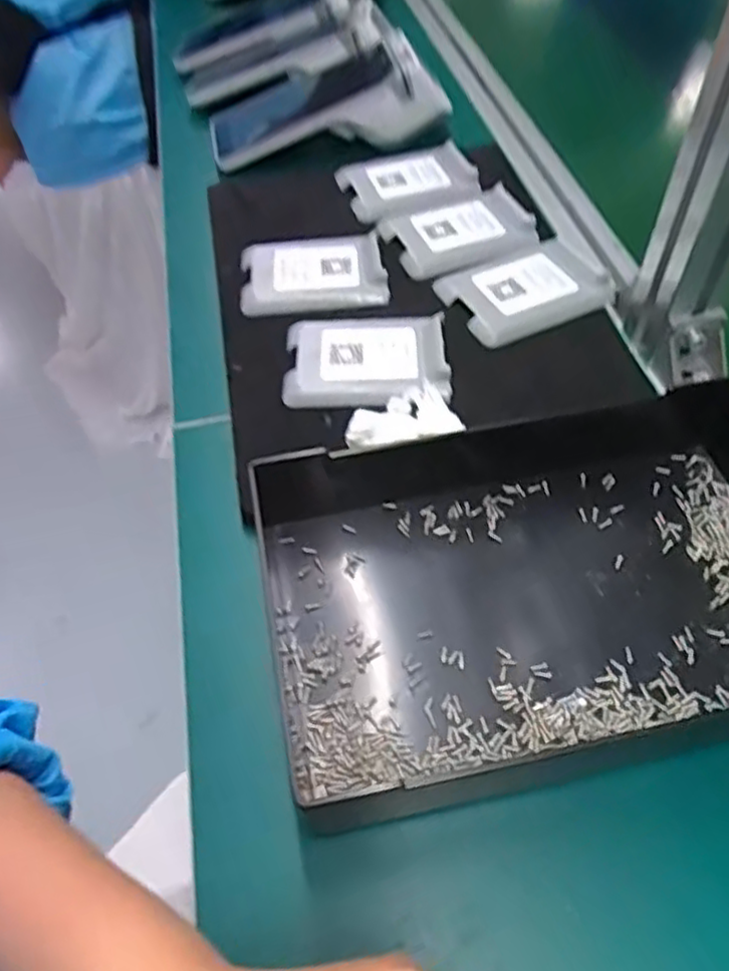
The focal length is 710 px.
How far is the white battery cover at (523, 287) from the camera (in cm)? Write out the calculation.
Opposite edges: (467, 326), (609, 276)
Actual size ≈ 10.4 cm
Size in pixels = √((609 − 467)² + (326 − 276)²) = 151 px
Depth = focal length × actual size / size in pixels = 710 × 10.4 / 151 = 48.9 cm
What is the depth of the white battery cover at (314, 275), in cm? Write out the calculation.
Opposite edges: (240, 289), (387, 274)
Actual size ≈ 10.6 cm
Size in pixels = √((387 − 240)² + (289 − 274)²) = 148 px
Depth = focal length × actual size / size in pixels = 710 × 10.6 / 148 = 50.9 cm
